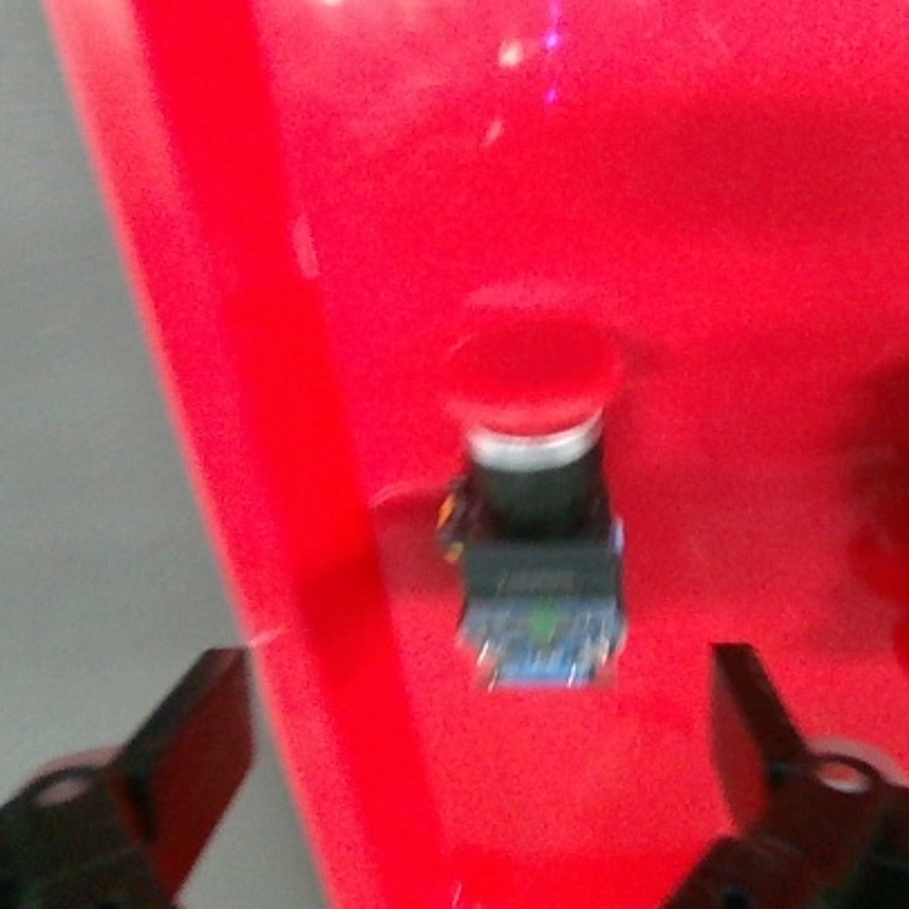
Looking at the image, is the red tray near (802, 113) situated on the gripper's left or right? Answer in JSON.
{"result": "right"}

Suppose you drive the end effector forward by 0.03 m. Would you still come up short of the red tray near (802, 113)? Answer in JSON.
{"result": false}

